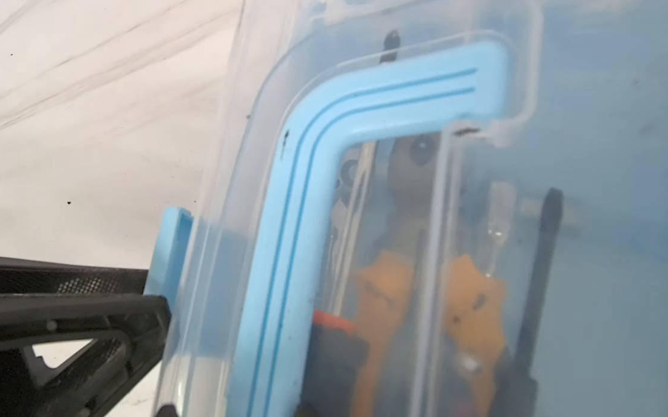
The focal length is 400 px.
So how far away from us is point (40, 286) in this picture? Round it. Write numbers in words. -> Twelve centimetres.
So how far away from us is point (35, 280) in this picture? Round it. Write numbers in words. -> Twelve centimetres.
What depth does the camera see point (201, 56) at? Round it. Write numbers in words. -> Twenty-nine centimetres.
